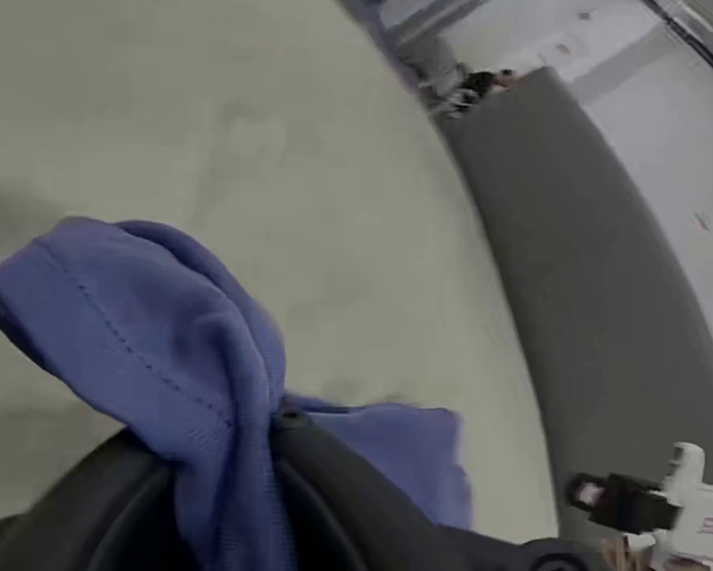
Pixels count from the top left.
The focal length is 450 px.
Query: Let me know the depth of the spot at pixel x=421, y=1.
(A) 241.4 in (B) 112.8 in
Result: (A) 241.4 in
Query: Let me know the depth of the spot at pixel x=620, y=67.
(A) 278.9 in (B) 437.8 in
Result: (A) 278.9 in
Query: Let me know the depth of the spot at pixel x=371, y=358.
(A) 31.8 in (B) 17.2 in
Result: (B) 17.2 in
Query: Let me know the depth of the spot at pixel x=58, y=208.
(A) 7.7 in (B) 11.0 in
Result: (A) 7.7 in
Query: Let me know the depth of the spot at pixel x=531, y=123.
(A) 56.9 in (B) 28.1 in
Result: (A) 56.9 in
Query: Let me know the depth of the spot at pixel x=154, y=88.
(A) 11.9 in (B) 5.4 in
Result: (A) 11.9 in
